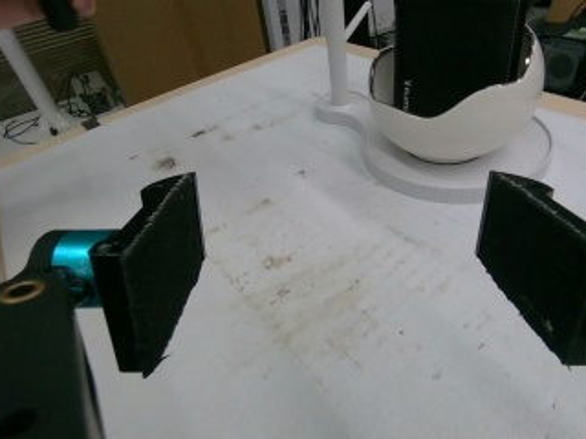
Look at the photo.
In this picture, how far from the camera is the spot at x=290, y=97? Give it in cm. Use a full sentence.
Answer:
In camera coordinates, the spot at x=290, y=97 has a depth of 52.0 cm.
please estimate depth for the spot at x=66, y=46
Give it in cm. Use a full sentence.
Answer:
Relative to the camera, the spot at x=66, y=46 sits at a depth of 211.0 cm.
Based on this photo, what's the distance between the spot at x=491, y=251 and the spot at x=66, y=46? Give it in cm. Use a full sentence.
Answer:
The distance from the spot at x=491, y=251 to the spot at x=66, y=46 is 252.7 cm.
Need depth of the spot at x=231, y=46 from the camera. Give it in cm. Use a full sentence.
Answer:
The distance between the lens and the spot at x=231, y=46 is 190.1 cm.
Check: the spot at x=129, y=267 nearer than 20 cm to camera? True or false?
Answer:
True.
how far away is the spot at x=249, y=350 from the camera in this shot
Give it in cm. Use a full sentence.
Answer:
Along the camera's viewing axis, the spot at x=249, y=350 is 24.4 cm out.
